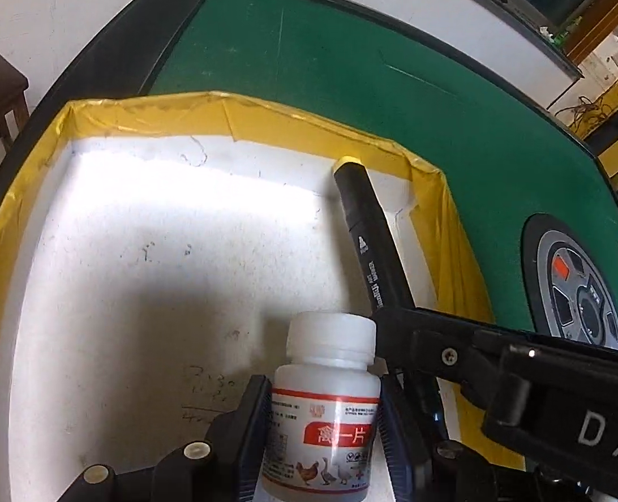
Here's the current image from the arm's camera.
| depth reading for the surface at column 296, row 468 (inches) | 3 |
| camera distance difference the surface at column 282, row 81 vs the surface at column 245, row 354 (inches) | 4 |
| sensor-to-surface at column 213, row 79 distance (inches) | 8 |
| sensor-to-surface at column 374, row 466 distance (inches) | 5 |
